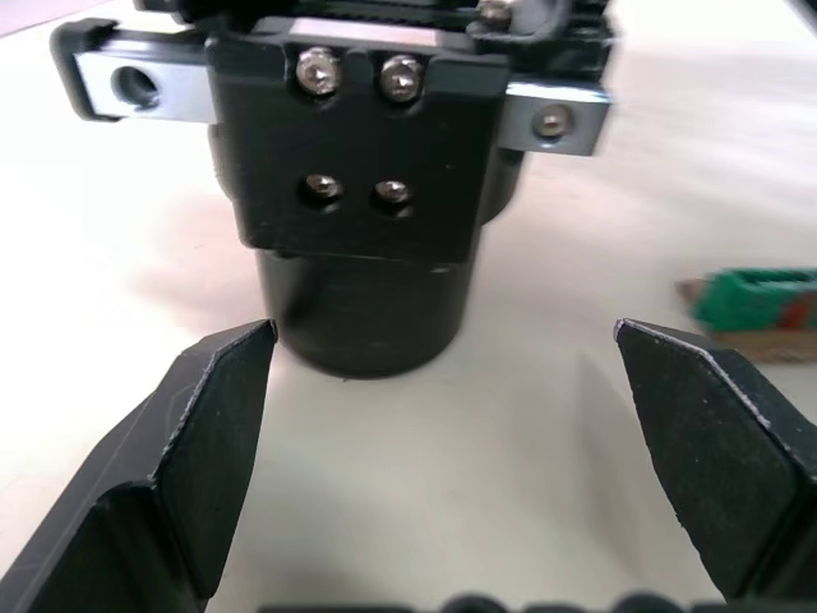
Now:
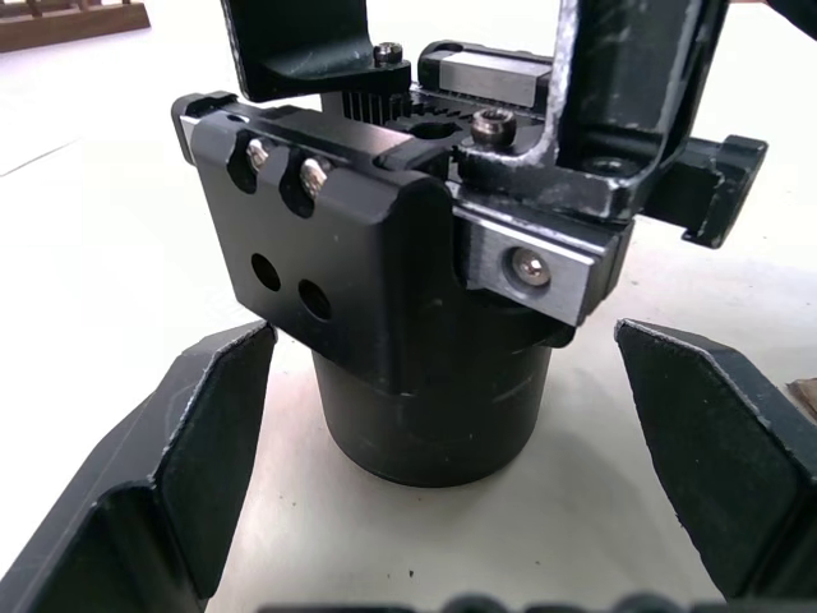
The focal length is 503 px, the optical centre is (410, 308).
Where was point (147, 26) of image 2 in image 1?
out of view
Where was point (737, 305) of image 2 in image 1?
[653, 219]
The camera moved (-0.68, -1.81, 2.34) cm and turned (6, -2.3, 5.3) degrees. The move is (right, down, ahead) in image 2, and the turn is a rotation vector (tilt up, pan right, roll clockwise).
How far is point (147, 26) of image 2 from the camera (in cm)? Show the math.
In image 1: out of view, so can't triangulate
Depth ≈ 40.9 cm
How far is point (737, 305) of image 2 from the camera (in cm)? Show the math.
In image 1: (653, 219)
Lens distortion: small
With the camera's turn undone = (653, 219) rotated by (-6, 2.3, -5.3) degrees = (667, 248)
Disparity in x = 667 − 737 = -70 px
Pixels from centre = 667 − 410 = 257 px
Depth = (focal length × move right − pixels from centre × move ahead) ÷ disparity = (503 × (-0.68) − 257 × 2.34) ÷ (-70) = (-342.04 − 601.38) ÷ (-70) = -943.42 ÷ (-70) = 13.5 cm
